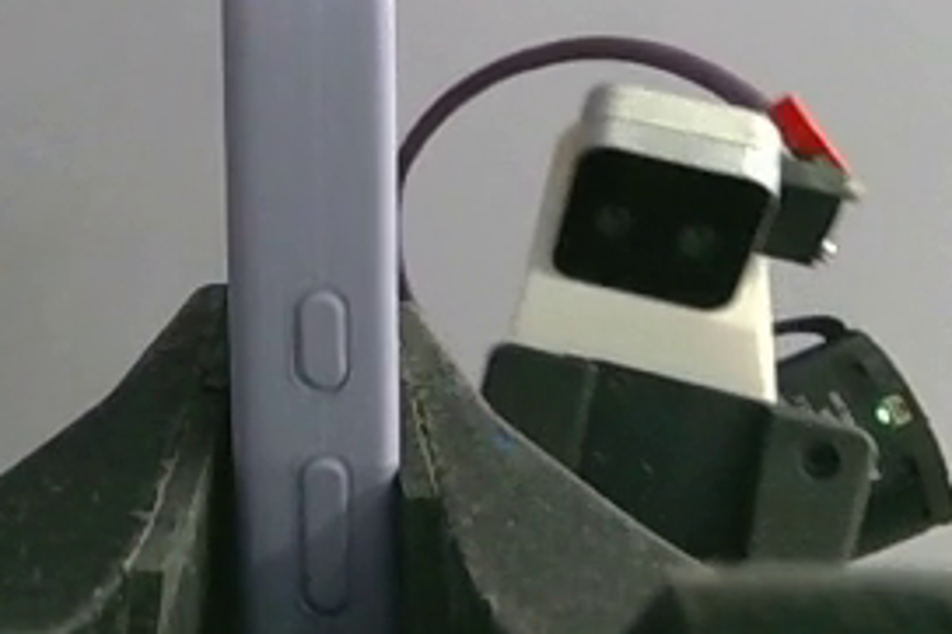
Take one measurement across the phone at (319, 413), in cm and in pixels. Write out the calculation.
Actual size ≈ 1.2 cm
Edge pixels: (231, 413), (395, 413)
Size in the image = 395 - 231 = 164 px
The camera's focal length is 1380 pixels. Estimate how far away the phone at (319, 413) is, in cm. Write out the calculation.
Distance = focal length * actual size / size in the image = 1380 * 1.2 / 164 = 10.1 cm
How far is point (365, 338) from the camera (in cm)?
9.7
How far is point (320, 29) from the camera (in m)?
0.10
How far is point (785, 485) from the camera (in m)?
0.27
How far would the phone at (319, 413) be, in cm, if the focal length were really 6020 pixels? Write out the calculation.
Distance = focal length * actual size / size in the image = 6020 * 1.2 / 164 = 44.0 cm
